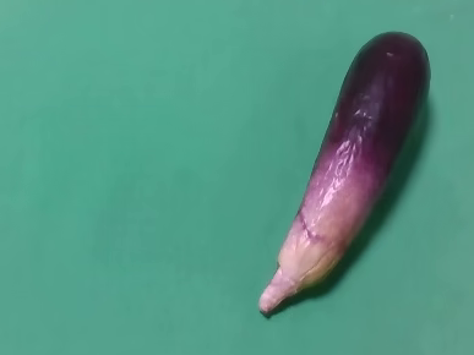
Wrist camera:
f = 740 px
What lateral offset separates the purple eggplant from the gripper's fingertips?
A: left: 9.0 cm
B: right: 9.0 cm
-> B
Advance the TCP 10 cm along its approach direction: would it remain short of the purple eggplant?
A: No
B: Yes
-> B
